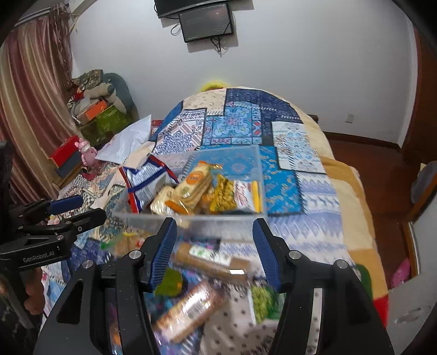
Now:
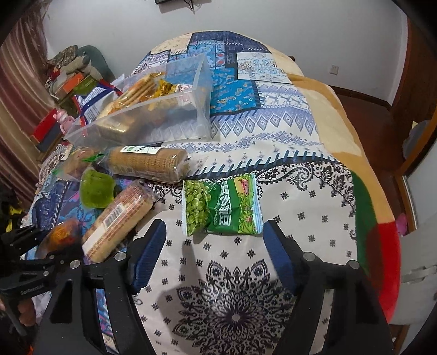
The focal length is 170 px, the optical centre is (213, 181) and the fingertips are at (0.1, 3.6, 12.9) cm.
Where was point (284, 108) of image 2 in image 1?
[322, 214]
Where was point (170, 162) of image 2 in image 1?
[242, 274]
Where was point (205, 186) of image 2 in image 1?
[267, 291]
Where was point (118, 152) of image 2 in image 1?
[188, 254]
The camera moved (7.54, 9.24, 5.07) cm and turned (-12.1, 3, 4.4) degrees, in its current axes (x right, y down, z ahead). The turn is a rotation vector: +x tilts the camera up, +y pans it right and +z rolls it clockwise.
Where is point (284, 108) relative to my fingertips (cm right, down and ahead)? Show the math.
Same point in image 1: (322, 214)
Lens distortion: too large to triangulate
Estimated depth ~ 20.7 cm
Right of the camera ~ 9.9 cm
Down from the camera ~ -10.2 cm
From the fingertips = (right, down, depth) - fingertips = (9.9, -10.2, 20.7) - (0.1, 3.6, 12.9) = (9.8, -13.8, 7.8) cm
Is that point where the fingertips would close? no
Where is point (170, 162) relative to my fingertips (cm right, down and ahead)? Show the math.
Same point in image 1: (242, 274)
Lens distortion: too large to triangulate
Estimated depth ~ 16.3 cm
Right of the camera = (x - centre x) * depth / focal length = (170 - 213) * 16.3 / 170 = -4.1 cm
Down from the camera = (y - centre y) * depth / focal length = (162 - 181) * 16.3 / 170 = -1.8 cm
From the fingertips = (right, down, depth) - fingertips = (-4.1, -1.8, 16.3) - (0.1, 3.6, 12.9) = (-4.2, -5.4, 3.4) cm
Is that point where the fingertips would close? no
